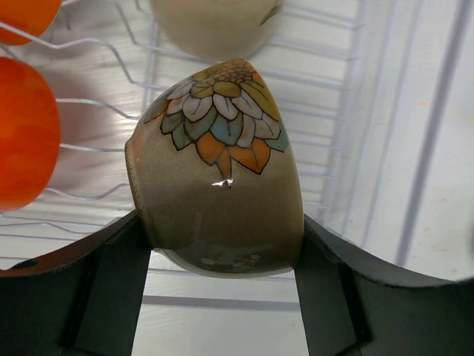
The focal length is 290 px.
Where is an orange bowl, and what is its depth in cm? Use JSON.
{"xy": [30, 126], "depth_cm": 18.0}
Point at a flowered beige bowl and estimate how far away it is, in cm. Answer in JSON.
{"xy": [212, 176], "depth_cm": 10.5}
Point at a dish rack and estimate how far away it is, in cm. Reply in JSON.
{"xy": [361, 73], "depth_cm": 30.1}
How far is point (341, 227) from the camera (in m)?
0.332
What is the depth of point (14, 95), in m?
0.175
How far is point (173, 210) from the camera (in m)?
0.109
